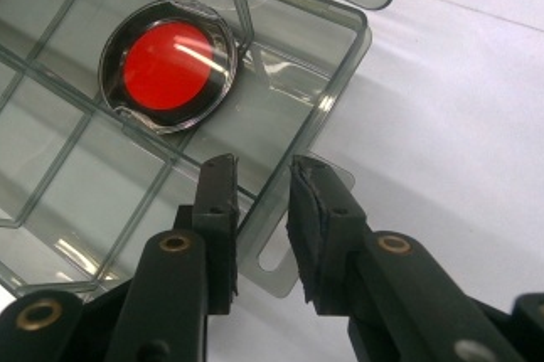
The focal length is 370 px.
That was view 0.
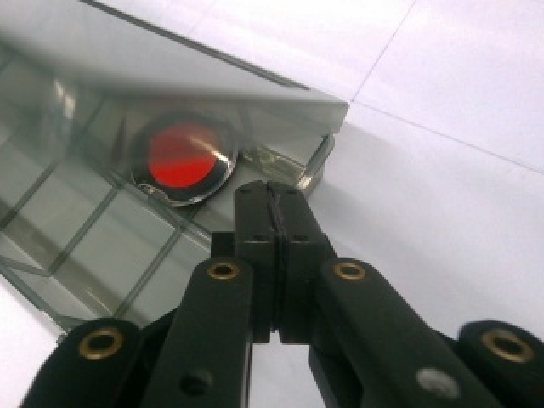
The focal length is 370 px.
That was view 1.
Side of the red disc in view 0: left.
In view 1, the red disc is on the left.
